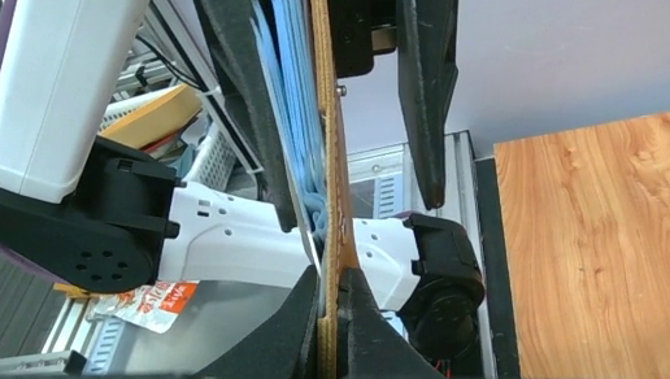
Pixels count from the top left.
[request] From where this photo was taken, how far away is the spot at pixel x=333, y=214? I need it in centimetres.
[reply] about 12.4 centimetres
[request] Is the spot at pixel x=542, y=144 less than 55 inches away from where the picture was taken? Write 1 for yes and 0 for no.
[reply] 1
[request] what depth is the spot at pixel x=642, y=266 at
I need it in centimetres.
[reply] about 53.1 centimetres
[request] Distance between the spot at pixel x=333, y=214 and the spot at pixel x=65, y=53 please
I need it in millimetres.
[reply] about 222 millimetres
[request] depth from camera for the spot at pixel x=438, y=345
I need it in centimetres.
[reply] about 48.6 centimetres
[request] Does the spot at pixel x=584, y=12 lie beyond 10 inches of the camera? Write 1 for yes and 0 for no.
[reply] 1
